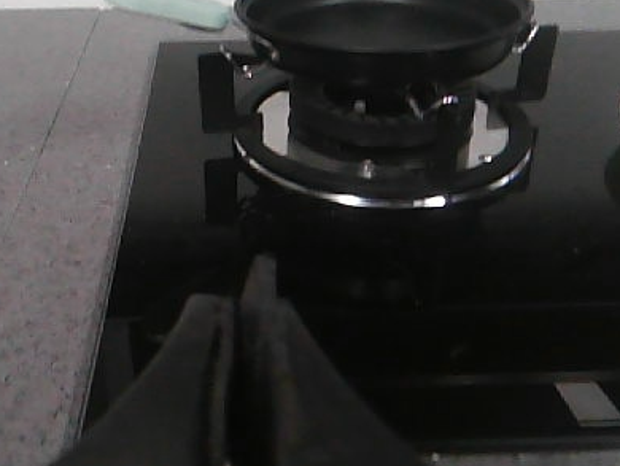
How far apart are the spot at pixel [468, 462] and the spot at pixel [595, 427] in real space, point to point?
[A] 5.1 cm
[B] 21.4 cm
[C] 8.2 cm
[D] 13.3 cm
[A] 5.1 cm
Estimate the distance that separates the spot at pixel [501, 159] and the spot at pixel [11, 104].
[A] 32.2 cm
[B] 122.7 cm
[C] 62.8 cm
[A] 32.2 cm
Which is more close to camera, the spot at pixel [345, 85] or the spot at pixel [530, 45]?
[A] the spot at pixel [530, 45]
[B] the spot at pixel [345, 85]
[B] the spot at pixel [345, 85]
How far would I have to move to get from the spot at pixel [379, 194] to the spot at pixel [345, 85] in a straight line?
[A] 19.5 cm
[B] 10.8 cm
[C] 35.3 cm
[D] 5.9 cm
[D] 5.9 cm
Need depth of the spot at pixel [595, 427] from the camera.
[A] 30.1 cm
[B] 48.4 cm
[A] 30.1 cm
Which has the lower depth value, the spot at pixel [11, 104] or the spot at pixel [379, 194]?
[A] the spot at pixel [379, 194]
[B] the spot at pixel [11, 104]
[A] the spot at pixel [379, 194]
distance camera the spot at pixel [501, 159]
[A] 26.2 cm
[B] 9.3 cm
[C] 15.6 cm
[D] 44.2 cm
[D] 44.2 cm
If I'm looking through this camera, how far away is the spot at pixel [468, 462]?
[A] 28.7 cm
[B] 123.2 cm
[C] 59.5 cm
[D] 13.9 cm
[A] 28.7 cm
